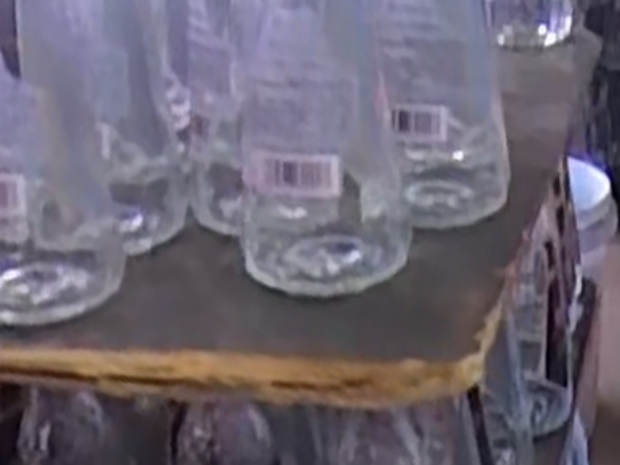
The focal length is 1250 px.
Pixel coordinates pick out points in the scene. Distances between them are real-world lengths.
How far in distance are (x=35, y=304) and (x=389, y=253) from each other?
0.140 metres

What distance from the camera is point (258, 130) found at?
0.477 metres

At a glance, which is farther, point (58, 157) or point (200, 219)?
point (200, 219)

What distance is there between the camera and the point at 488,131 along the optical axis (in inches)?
21.32

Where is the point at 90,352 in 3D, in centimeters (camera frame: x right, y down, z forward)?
(-7.8, 4.3, 46.3)

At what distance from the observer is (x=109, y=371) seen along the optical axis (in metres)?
0.457

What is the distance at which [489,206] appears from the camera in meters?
0.558

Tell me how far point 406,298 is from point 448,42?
0.359ft

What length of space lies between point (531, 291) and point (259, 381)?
1.577ft

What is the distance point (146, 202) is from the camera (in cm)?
57.6

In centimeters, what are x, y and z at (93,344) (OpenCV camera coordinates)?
(-8.0, 4.1, 47.7)

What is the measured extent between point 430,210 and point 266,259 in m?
0.089

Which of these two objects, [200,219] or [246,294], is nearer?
[246,294]

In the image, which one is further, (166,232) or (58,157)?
(166,232)

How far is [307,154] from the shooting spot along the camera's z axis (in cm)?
46.6

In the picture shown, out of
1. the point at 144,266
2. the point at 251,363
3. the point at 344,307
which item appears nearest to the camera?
the point at 251,363

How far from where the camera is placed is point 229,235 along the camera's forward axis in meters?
0.555

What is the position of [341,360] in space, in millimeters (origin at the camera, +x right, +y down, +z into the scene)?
(11, 45, 439)

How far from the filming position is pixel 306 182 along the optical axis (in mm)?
472

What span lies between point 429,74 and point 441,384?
0.492ft

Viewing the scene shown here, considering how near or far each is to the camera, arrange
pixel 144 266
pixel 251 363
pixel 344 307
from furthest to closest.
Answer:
pixel 144 266 → pixel 344 307 → pixel 251 363

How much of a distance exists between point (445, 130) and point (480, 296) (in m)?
0.079

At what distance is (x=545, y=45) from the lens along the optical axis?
2.793 feet
